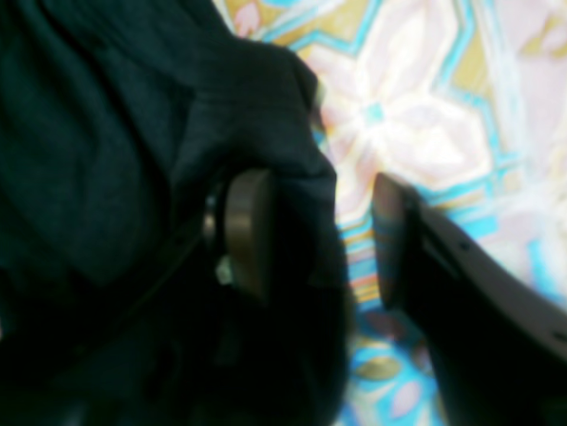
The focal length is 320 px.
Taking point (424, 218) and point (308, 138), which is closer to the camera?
point (424, 218)

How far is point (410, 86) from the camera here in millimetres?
100

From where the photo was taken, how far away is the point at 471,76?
93 mm

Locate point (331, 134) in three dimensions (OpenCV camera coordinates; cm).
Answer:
(1.6, -2.6, 10.6)

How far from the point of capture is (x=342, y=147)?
0.352 ft

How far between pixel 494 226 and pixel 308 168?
63mm

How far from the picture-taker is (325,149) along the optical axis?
0.341 feet

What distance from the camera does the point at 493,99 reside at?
0.092 meters

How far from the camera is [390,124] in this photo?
104 millimetres

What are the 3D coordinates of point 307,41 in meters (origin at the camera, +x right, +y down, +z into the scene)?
(0.009, -0.058, 0.110)

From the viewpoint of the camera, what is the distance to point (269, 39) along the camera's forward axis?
0.110 metres

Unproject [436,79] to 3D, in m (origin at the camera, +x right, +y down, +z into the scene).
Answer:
(0.048, -0.042, 0.097)

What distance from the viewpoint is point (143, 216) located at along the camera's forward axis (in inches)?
5.08

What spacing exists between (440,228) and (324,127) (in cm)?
5.0

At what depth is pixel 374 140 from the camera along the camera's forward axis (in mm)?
107

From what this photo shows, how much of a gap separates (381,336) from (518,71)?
0.098m

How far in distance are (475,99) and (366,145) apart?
36mm

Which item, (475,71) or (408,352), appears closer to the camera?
(475,71)

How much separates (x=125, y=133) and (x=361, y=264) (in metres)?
0.097

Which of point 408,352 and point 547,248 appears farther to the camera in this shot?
point 408,352

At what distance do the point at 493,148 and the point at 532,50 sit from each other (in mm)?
29
